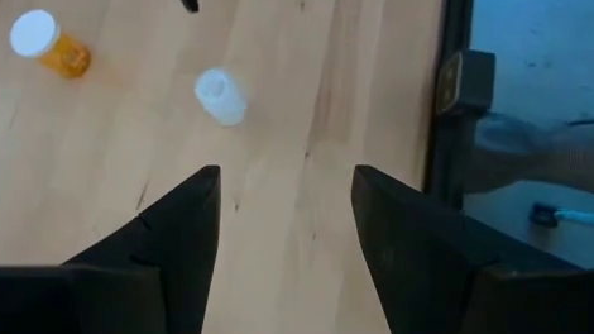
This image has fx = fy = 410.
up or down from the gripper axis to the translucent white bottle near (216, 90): down
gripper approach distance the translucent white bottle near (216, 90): 8.6 inches
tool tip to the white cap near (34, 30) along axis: 10.8 inches
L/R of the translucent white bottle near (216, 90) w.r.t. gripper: left
